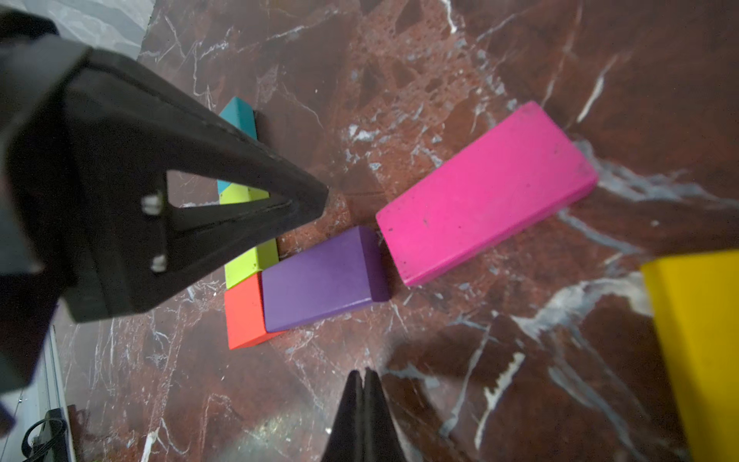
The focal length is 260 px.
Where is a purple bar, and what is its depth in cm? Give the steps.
Position in the image: (327, 281)
Endpoints: (311, 248), (331, 316)
Size in the image = √((331 - 311)² + (316 - 248)²) = 71 px
Physical size ≈ 2.8 cm
Distance from the camera = focal length × physical size / size in the image = 260 × 2.8 / 71 = 10.3 cm
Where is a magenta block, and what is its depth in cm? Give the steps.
Position in the image: (522, 172)
Endpoints: (450, 159), (507, 237)
Size in the image = √((507 - 450)² + (237 - 159)²) = 97 px
Physical size ≈ 3.0 cm
Distance from the camera = focal length × physical size / size in the image = 260 × 3.0 / 97 = 8.0 cm
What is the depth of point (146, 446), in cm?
19.5
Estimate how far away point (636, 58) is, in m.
0.08
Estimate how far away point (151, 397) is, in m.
0.20
